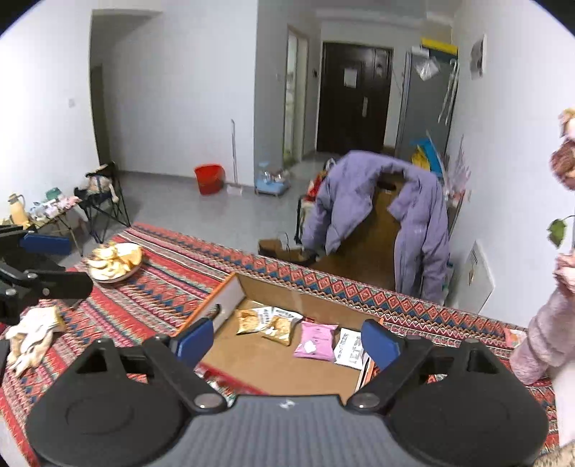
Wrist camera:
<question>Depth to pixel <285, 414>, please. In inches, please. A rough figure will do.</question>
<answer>about 2 in</answer>
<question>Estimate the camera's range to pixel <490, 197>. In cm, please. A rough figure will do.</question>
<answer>about 110 cm</answer>
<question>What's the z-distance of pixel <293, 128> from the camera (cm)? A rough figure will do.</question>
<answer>about 363 cm</answer>
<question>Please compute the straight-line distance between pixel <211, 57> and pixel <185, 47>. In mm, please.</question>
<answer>about 422 mm</answer>
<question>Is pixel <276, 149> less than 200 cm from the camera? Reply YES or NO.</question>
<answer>NO</answer>
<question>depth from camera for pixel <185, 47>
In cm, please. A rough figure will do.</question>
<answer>about 212 cm</answer>
